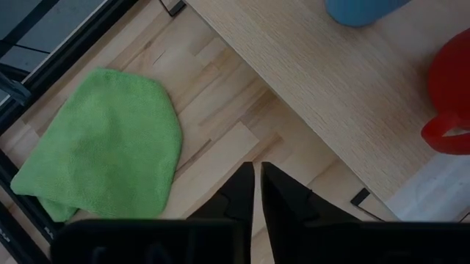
### From the camera's view, does the green cloth seen at [98, 168] sit to the right or to the left of the blue cup?
left

### Which direction on screen, down or up, brings the green cloth seen at [98, 168] to the blue cup?
up

### compared to the blue cup, is the green cloth seen at [98, 168] closer to or farther from the camera?
farther

